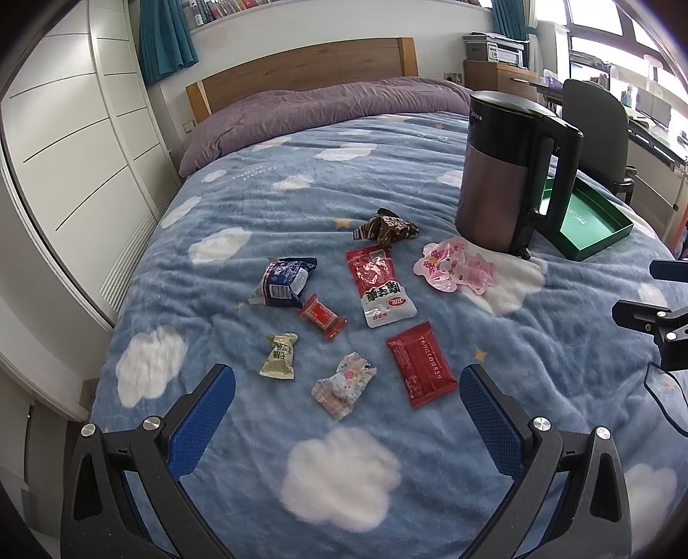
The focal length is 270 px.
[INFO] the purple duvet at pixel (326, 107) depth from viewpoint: 101.3 centimeters
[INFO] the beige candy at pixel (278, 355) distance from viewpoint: 29.3 centimeters
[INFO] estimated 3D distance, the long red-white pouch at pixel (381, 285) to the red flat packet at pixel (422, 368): 12.5 centimeters
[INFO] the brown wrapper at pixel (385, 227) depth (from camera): 37.6 centimeters
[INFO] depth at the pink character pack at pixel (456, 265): 34.9 centimeters
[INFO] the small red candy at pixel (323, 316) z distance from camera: 32.8 centimeters
